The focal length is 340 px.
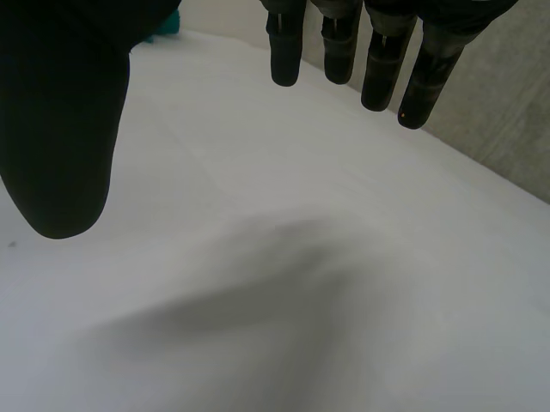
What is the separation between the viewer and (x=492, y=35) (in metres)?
0.572

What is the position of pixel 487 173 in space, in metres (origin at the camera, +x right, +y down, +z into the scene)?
(0.368, -0.050, 0.572)

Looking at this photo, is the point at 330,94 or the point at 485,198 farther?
the point at 330,94

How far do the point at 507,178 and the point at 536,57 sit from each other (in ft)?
0.640

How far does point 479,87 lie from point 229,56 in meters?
0.460

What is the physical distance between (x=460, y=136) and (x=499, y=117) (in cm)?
7.0

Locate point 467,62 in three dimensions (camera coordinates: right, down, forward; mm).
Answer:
(354, -255, 606)

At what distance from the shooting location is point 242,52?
0.712m

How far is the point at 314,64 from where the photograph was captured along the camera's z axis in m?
0.874

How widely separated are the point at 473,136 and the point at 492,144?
3.6 centimetres

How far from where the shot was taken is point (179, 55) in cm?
55.1

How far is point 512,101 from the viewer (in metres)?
0.563

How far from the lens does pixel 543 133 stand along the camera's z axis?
1.764 feet

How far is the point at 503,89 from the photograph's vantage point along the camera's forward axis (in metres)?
0.570

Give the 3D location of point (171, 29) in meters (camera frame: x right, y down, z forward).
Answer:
(-0.188, -0.325, 0.628)

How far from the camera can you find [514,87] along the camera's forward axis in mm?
559

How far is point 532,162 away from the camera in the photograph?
0.553 meters

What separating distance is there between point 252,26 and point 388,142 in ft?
1.594

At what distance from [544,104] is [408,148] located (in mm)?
226
